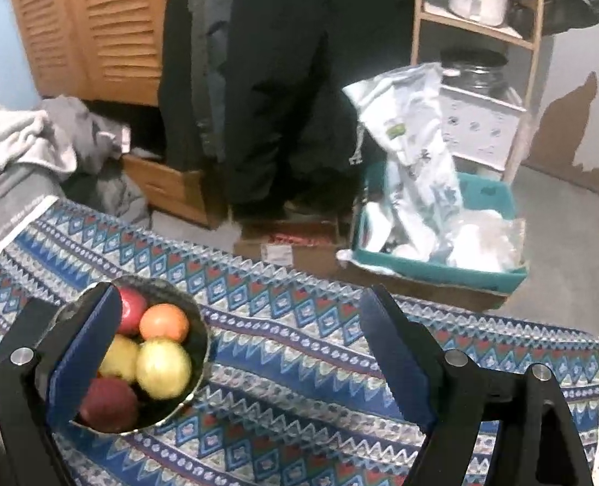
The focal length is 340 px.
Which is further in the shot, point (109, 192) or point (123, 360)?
point (109, 192)

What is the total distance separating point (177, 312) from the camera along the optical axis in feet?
1.361

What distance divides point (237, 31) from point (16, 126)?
518 mm

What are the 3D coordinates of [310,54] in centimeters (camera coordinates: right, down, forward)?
(2.8, -32.0, 51.7)

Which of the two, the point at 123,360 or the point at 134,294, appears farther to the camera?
the point at 134,294

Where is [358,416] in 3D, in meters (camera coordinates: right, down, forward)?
(0.080, 0.217, 0.378)

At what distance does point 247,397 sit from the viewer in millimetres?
369

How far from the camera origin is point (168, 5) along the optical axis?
1.701 feet

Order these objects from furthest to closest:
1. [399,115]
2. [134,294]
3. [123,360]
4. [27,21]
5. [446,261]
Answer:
[27,21], [446,261], [399,115], [134,294], [123,360]

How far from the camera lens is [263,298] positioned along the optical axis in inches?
18.89

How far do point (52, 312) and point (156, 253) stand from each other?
209 mm

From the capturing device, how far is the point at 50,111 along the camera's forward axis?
0.699m

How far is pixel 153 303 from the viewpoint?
1.459 ft

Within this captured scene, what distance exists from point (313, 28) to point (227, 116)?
0.742ft

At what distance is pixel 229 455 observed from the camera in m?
0.320

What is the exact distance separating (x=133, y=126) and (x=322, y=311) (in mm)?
941

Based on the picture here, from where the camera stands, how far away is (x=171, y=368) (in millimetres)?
352

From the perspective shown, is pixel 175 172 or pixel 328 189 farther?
pixel 175 172

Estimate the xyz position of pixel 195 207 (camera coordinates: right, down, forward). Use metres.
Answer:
(-0.314, -0.106, 0.984)

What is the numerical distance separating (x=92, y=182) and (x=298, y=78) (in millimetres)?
718

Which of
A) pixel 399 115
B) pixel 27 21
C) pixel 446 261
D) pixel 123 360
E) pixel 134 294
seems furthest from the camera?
pixel 27 21

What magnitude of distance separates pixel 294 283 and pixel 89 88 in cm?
86.8

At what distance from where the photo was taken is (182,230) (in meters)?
1.066
